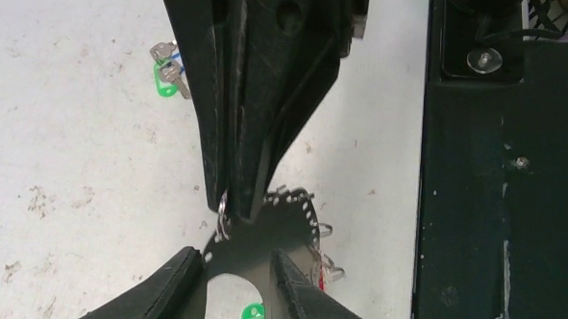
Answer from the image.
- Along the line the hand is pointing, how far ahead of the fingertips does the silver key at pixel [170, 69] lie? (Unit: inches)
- around 12.2 in
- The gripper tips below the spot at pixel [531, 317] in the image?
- no
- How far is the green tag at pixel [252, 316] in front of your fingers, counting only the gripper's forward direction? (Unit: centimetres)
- around 6.2 cm
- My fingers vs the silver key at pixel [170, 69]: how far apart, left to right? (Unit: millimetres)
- left by 81 mm
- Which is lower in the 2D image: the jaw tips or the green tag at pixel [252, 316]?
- the green tag at pixel [252, 316]
